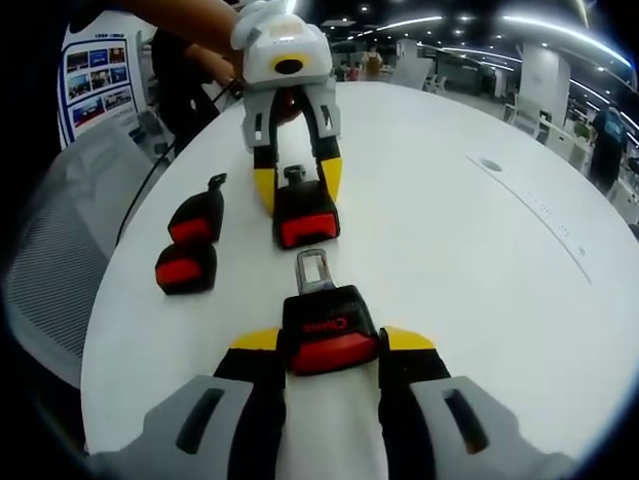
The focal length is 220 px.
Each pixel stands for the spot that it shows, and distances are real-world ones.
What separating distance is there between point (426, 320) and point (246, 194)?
0.787ft

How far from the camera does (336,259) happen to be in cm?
17.4

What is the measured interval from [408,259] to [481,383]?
11.5 cm

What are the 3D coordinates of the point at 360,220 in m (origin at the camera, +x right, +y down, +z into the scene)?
(0.039, -0.019, 0.205)

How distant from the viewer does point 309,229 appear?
0.174 m

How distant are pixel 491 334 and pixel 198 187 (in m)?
0.394

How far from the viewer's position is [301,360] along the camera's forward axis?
10.0cm

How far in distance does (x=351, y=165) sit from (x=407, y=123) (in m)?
0.275

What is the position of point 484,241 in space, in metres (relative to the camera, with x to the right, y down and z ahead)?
(0.162, 0.002, 0.170)

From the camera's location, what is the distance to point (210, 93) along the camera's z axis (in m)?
0.870

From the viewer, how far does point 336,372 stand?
0.111 m

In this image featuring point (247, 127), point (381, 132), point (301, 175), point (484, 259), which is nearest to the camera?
point (484, 259)

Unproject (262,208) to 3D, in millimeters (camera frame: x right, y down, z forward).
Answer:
(-64, -35, 235)

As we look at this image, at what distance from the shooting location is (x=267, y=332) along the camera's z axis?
0.328ft

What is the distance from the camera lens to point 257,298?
0.153 metres

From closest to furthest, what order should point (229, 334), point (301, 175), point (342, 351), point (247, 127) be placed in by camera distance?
point (342, 351)
point (229, 334)
point (247, 127)
point (301, 175)

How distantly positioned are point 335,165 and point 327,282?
11.8 cm

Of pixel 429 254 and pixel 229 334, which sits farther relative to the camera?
pixel 429 254

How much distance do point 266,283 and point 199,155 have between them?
0.418 metres

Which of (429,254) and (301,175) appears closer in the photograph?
(429,254)

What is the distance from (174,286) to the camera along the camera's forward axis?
5.76 inches

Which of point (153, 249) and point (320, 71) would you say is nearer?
point (320, 71)

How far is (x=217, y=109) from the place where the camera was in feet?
3.042
